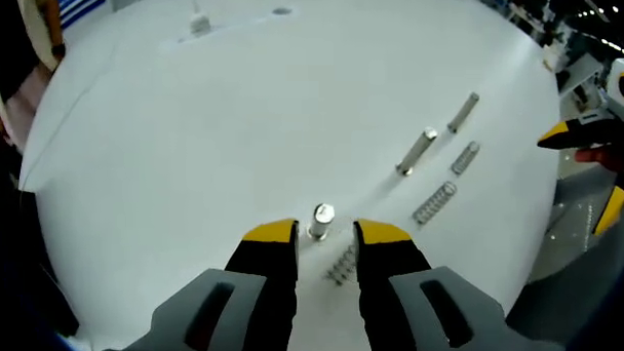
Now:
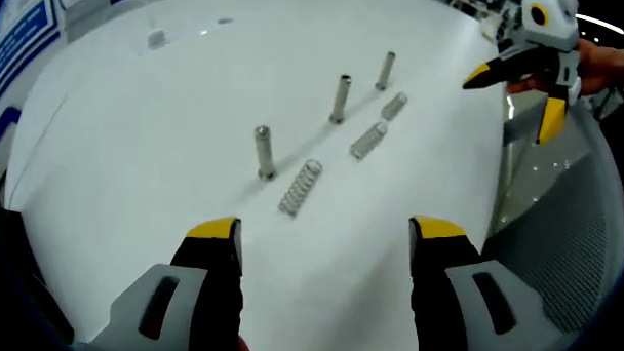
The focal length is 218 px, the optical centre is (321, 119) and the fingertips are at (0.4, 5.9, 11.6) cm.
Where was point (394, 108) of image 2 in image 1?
[465, 159]
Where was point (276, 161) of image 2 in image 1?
[328, 218]
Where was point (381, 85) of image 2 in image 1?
[453, 127]
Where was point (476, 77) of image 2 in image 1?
[552, 137]
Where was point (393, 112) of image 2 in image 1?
[463, 164]
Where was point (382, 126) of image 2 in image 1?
[451, 187]
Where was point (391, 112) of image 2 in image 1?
[461, 164]
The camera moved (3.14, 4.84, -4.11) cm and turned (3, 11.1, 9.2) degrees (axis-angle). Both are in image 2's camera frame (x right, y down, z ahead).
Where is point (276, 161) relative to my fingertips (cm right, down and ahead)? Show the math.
Same point in image 1: (328, 218)
Lens distortion: small
Corrected for the turn = (328, 218) rotated by (-3, -11.1, -9.2) degrees = (303, 234)
Disparity in y = 234 - 161 = 73 px
Pixels from centre = 234 - 119 = 115 px
Depth = (focal length * move down - pixels from centre * move ahead) / disparity = (218 * 4.84 - 115 * (-4.11)) / 73 = (1055.12 - (-472.65)) / 73 = 1527.77 / 73 = 20.9 cm
Right of the camera ≈ -4.5 cm
Down from the camera ≈ 4.2 cm
From the fingertips = (right, down, depth) - fingertips = (-4.5, 4.2, 20.9) - (0.4, 5.9, 11.6) = (-4.9, -1.7, 9.3) cm
Between the fingers? no
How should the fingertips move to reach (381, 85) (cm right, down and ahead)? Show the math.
Same point in image 1: (453, 127)
Lens distortion: significant, but it mostly cancels in the depth
Corrected for the turn = (453, 127) rotated by (-3, -11.1, -9.2) degrees = (401, 121)
Disparity in y = 121 - 85 = 36 px
Pixels from centre = 121 - 119 = 2 px
Depth = (focal length * move down - pixels from centre * move ahead) / disparity = (218 * 4.84 - 2 * (-4.11)) / 36 = (1055.12 - (-8.22)) / 36 = 1063.34 / 36 = 29.5 cm
Right of the camera ≈ 8.3 cm
Down from the camera ≈ -4.7 cm
From the fingertips = (right, down, depth) - fingertips = (8.3, -4.7, 29.5) - (0.4, 5.9, 11.6) = (7.9, -10.6, 17.9) cm
Between the fingers? no
